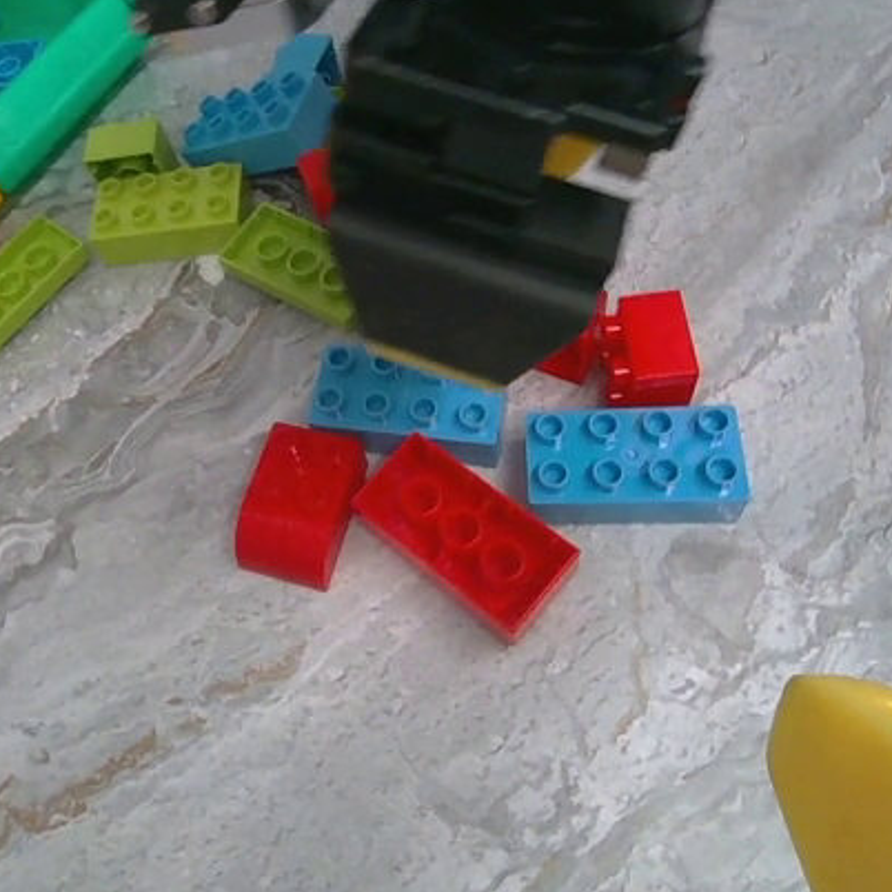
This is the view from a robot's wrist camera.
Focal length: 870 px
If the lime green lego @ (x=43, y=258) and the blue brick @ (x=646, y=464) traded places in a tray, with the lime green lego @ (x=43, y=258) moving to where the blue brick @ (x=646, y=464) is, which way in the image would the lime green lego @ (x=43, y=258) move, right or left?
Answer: Right
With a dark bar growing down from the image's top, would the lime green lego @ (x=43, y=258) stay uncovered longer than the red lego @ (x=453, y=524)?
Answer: No
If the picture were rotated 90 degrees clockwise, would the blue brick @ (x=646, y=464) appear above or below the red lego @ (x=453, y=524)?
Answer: Below
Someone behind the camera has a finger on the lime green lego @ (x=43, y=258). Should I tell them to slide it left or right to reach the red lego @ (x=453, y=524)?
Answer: Right
